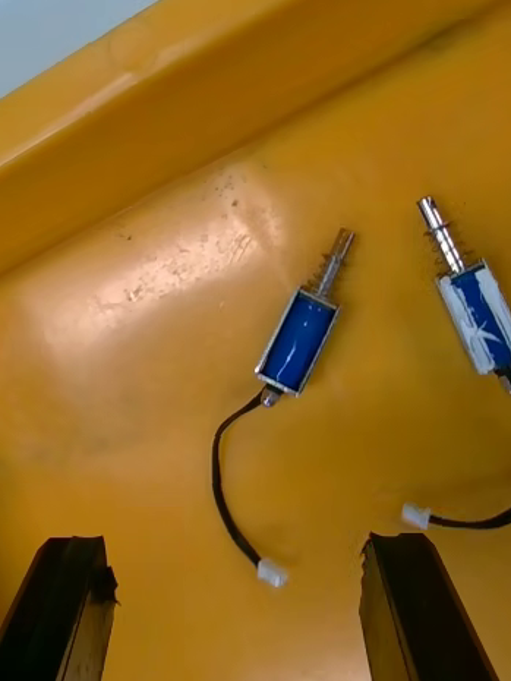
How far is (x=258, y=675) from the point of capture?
20.4cm

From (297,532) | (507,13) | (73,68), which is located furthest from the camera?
(297,532)

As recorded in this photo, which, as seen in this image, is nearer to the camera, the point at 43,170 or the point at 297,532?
the point at 43,170

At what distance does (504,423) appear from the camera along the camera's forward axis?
0.178 metres

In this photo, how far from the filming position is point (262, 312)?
186mm

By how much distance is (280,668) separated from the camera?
202mm

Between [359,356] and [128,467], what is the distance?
0.287ft

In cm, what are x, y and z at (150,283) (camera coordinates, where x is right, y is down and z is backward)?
(-3.5, -1.9, -19.1)

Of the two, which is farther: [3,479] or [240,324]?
[3,479]

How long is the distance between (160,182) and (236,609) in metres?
0.144

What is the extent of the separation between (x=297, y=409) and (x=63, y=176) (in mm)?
100

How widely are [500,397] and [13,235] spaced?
154 mm

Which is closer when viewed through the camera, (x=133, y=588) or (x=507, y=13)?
(x=507, y=13)

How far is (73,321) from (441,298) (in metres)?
0.121

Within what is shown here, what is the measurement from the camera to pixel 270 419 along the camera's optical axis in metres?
0.191

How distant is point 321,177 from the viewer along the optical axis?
17.7cm

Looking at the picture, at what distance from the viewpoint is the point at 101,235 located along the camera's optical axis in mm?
192

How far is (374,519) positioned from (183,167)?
0.414ft

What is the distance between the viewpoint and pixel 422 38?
16.0 centimetres

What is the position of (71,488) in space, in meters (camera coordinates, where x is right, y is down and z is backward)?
(-0.065, 0.052, -0.207)

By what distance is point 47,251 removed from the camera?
195 millimetres

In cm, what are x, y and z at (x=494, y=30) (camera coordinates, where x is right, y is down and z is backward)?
(7.1, -9.2, -16.2)

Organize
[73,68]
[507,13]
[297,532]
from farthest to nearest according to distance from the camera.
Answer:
[297,532]
[507,13]
[73,68]
